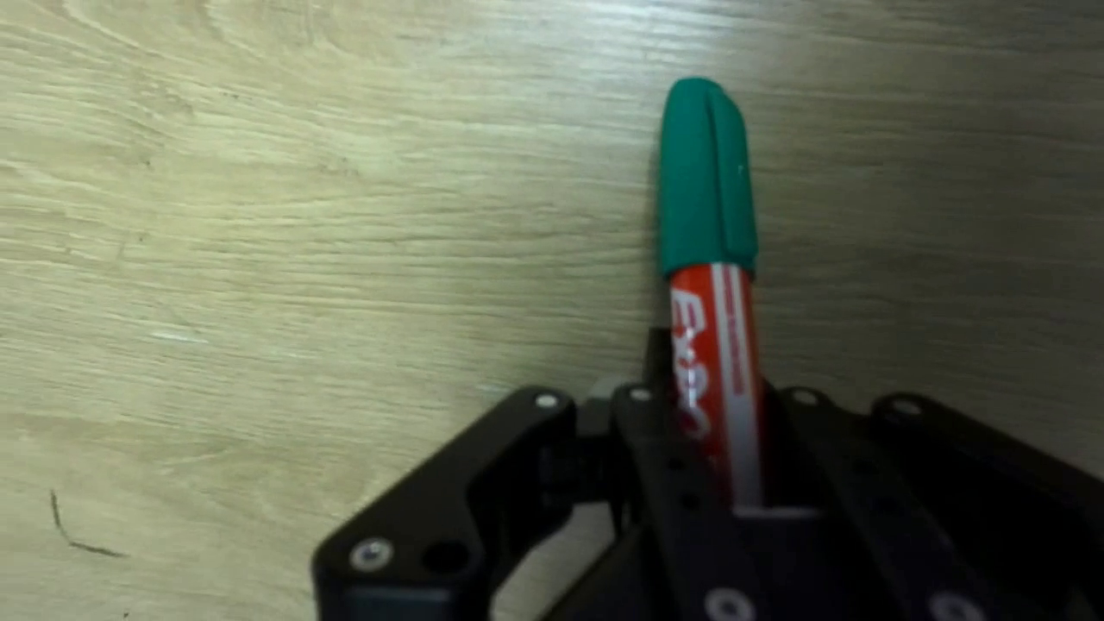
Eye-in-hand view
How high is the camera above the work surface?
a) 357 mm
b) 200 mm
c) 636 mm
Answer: b)
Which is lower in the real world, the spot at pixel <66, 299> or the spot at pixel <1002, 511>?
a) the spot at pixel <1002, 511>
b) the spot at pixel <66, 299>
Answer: b)
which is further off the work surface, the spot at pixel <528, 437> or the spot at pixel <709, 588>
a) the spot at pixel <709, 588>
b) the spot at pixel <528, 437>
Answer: a)
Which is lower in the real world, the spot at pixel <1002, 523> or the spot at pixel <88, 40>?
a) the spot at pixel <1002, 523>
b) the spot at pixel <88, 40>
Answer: b)
